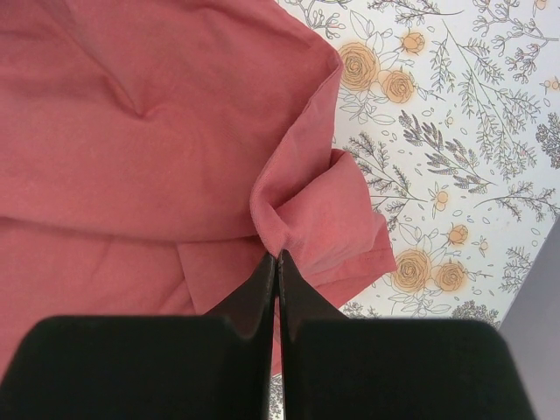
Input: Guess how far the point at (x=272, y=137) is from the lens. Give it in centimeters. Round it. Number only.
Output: 24
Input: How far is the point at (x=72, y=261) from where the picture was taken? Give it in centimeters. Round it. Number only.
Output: 26
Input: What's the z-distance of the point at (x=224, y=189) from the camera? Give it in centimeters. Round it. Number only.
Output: 24
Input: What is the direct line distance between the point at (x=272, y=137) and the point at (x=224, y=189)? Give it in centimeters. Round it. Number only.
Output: 5
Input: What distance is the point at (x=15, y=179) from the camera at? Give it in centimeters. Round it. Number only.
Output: 22
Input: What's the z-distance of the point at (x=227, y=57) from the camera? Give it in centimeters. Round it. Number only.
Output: 23
